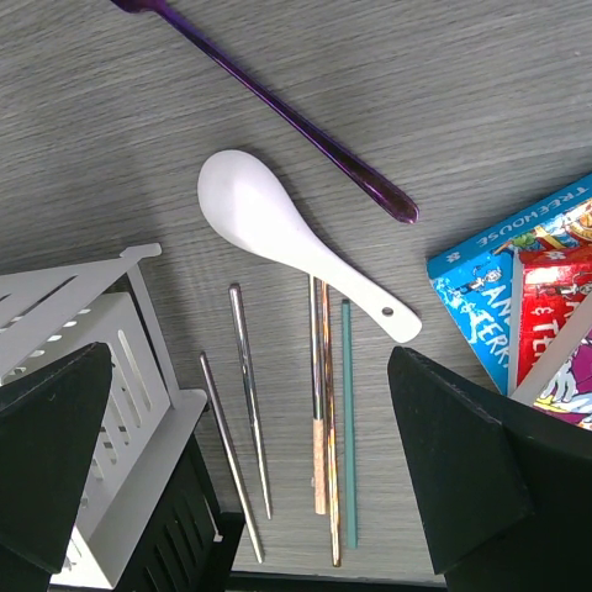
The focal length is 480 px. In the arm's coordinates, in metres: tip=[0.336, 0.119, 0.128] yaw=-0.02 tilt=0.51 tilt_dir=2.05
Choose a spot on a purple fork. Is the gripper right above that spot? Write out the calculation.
Purple fork: at (379, 188)
Where the gripper would land: (302, 251)
Error right in the picture ≈ 0.033 m
Error up in the picture ≈ 0.031 m
Picture right, in the arm's axes = (cos(yaw), sin(yaw)) = (cos(-0.02), sin(-0.02)) = (1.000, -0.020)
Picture up, in the arm's axes = (-sin(yaw), cos(yaw)) = (0.020, 1.000)
Move = error right × picture right + error up × picture up = 0.033 × (1.000, -0.020) + 0.031 × (0.020, 1.000) = (0.034, 0.030) m
Goal = tip + move = (0.336, 0.119) + (0.034, 0.030) = (0.370, 0.149) m
Length of the move = √(0.034² + 0.030²) = 0.045 m
Lined up (within 0.02 m)? 0.045 ≥ 0.02, so no
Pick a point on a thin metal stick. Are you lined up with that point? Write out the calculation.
Thin metal stick: at (202, 357)
Where the gripper would land: (302, 251)
Error right in the picture ≈ -0.059 m
Error up in the picture ≈ -0.078 m
Picture right, in the arm's axes = (cos(yaw), sin(yaw)) = (cos(-0.02), sin(-0.02)) = (1.000, -0.020)
Picture up, in the arm's axes = (-sin(yaw), cos(yaw)) = (0.020, 1.000)
Move = error right × picture right + error up × picture up = -0.059 × (1.000, -0.020) + (-0.078) × (0.020, 1.000) = (-0.061, -0.077) m
Goal = tip + move = (0.336, 0.119) + (-0.061, -0.077) = (0.275, 0.042) m
Length of the move = √((-0.061)² + (-0.077)²) = 0.098 m
Lined up (within 0.02 m)? 0.098 ≥ 0.02, so no
